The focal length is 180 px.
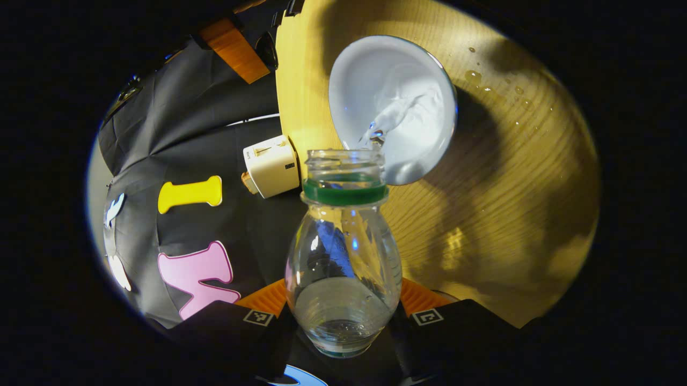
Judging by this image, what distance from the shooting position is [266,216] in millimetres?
500

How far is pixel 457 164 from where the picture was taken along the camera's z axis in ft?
0.314

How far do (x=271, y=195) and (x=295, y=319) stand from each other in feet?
1.706

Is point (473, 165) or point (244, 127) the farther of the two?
point (244, 127)

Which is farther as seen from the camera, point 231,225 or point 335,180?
point 231,225

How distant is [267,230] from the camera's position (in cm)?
47.6

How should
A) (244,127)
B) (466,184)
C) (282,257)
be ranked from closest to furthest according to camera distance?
(466,184) → (282,257) → (244,127)

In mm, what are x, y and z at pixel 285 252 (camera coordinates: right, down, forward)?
(-165, 185, 449)

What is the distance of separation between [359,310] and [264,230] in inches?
18.82

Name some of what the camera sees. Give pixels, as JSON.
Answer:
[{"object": "teacup", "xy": [394, 107]}, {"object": "water bottle", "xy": [343, 262]}]

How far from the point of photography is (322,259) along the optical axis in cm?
7.5

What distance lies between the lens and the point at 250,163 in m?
0.405

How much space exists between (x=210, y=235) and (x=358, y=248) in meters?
0.538

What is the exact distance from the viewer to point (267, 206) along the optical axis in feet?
1.693

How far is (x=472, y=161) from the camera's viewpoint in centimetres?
8.3

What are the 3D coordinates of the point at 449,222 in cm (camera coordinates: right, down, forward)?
(9.0, 2.6, 12.4)

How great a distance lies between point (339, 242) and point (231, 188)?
548mm

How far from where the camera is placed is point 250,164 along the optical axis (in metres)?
0.405
